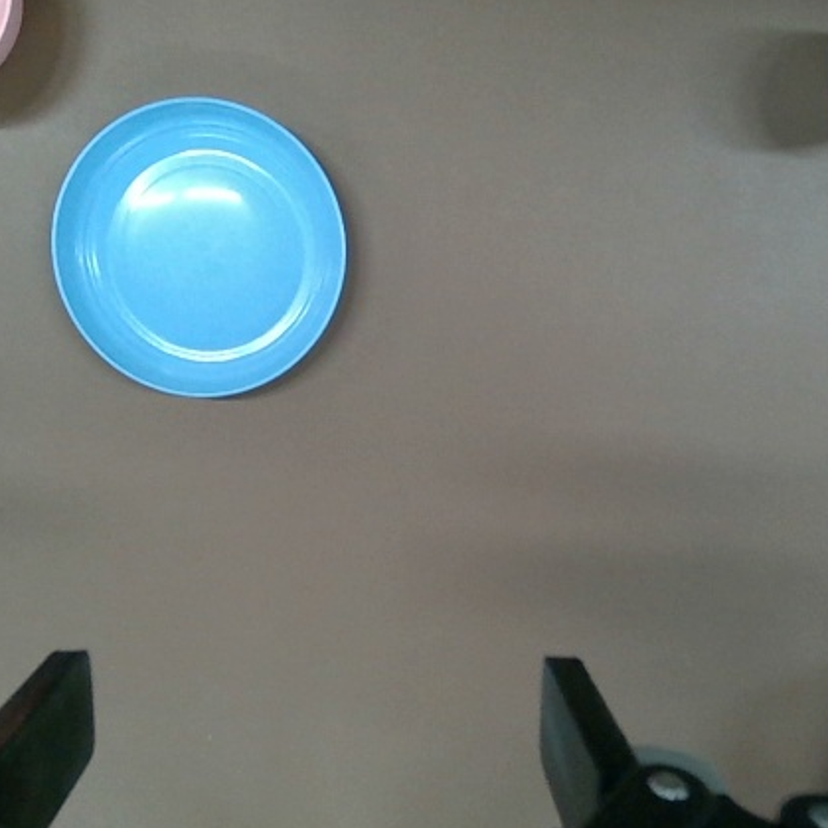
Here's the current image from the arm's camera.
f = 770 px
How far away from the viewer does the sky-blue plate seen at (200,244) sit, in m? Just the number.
0.530
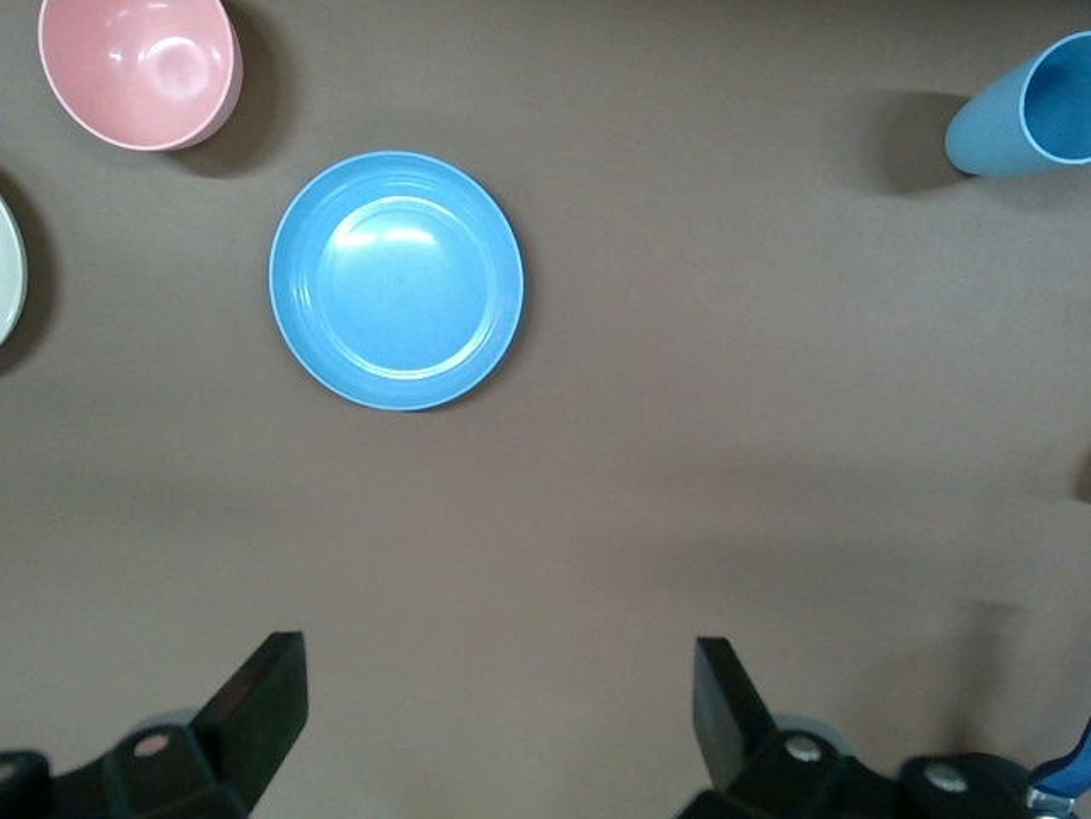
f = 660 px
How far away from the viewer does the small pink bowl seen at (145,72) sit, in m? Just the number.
0.497
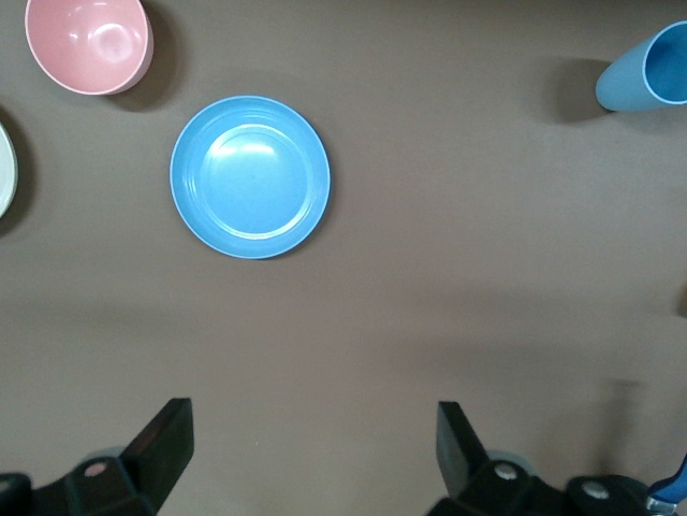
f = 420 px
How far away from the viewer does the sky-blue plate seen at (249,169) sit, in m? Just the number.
0.528
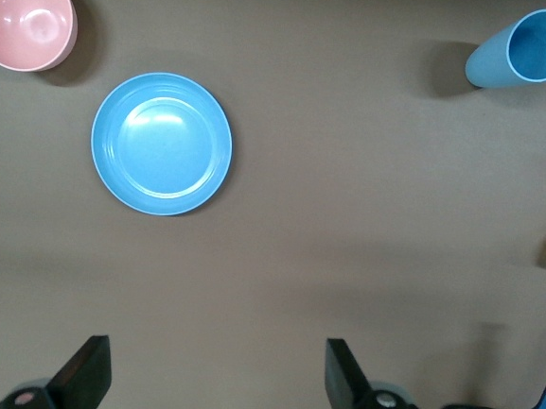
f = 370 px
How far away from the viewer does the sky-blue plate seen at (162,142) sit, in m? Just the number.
0.531
